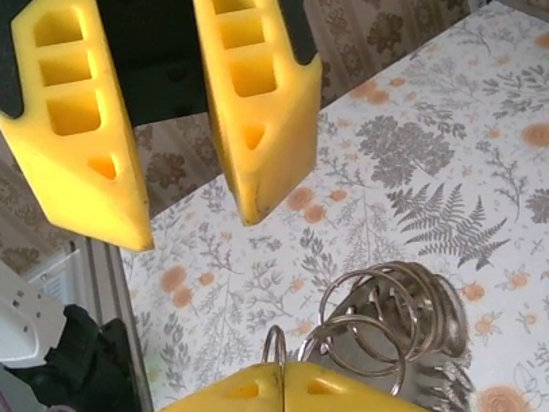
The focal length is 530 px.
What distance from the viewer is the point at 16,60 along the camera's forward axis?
119 millimetres

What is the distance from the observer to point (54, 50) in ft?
0.394

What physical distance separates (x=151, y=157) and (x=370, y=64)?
396 millimetres

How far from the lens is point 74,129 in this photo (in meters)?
0.121

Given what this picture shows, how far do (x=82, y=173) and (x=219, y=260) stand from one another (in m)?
0.602

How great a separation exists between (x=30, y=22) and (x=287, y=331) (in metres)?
0.508

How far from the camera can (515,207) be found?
57.0cm

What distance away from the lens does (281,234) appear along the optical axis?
69.1cm

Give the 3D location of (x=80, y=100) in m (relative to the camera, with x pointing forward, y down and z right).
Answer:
(0.117, -0.024, -0.044)

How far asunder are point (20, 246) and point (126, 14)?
791 millimetres

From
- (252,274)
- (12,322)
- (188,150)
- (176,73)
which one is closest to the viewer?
(176,73)

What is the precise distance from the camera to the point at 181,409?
0.074m

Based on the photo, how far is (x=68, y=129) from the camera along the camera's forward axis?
12.0cm

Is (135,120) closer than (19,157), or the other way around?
(19,157)

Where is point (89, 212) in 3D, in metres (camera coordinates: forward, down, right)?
(0.115, 0.001, -0.040)

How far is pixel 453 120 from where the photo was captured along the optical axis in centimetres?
69.1

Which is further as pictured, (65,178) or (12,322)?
(12,322)

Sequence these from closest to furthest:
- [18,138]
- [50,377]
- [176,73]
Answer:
1. [18,138]
2. [176,73]
3. [50,377]

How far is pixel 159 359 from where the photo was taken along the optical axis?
642 millimetres

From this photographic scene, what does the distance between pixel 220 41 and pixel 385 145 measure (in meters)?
0.614

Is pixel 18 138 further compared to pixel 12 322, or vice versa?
pixel 12 322

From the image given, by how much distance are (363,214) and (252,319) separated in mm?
185

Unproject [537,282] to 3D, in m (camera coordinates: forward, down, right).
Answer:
(0.508, 0.074, 0.254)
